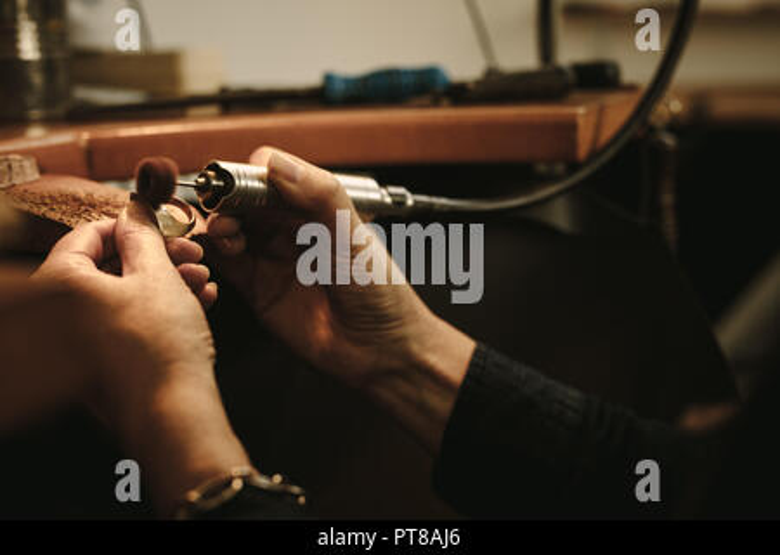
The width of the rotary polishing tool near (264,195) is 22 mm.
Tip to tip, the blue plastic object measures about 107 mm.
From the image, the width of the blue plastic object is estimated at 27 mm.
